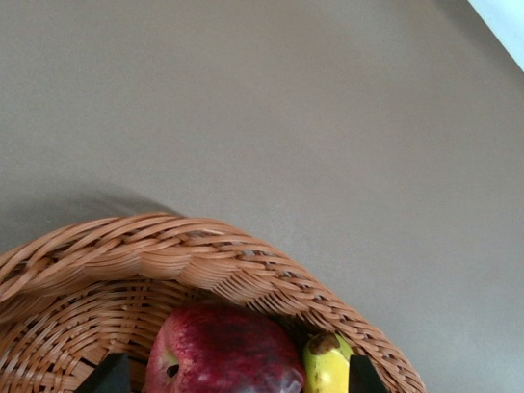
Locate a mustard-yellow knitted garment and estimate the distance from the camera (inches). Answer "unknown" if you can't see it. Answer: unknown
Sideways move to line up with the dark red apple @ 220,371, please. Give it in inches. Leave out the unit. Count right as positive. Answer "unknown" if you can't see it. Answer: -0.4
